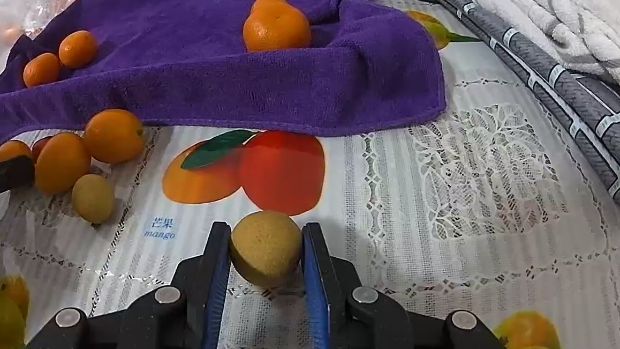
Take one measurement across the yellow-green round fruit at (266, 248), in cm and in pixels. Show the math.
Real size ≈ 2.7 cm
Edge pixels: (266, 210), (266, 288)
Size in the image = 288 − 210 = 78 px
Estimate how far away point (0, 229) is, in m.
0.164
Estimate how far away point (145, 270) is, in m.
0.134
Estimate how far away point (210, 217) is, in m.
0.148
